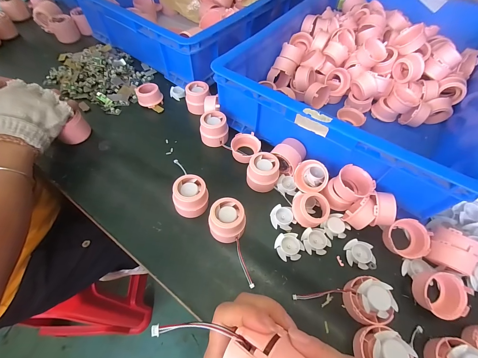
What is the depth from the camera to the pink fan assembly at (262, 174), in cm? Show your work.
Edge pixels: (262, 151), (262, 192)
Actual span across the view: about 6.9 cm
Span in the image = 192 - 151 = 41 px
Focal length: about 230 px
Depth = focal length * actual span / span in the image = 230 * 6.9 / 41 = 38.7 cm
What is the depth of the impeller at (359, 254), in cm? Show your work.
Edge pixels: (346, 258), (375, 258)
Actual span across the view: about 4.2 cm
Span in the image = 375 - 346 = 29 px
Depth = focal length * actual span / span in the image = 230 * 4.2 / 29 = 33.3 cm
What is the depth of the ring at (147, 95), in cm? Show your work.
Edge pixels: (142, 84), (153, 107)
Actual span across the view: about 5.6 cm
Span in the image = sqrt((153 - 142)^2 + (107 - 84)^2) = 25 px
Depth = focal length * actual span / span in the image = 230 * 5.6 / 25 = 51.5 cm
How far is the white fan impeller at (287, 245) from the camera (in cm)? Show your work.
Edge pixels: (274, 247), (304, 247)
Actual span across the view: about 4.4 cm
Span in the image = 304 - 274 = 30 px
Depth = focal length * actual span / span in the image = 230 * 4.4 / 30 = 33.7 cm
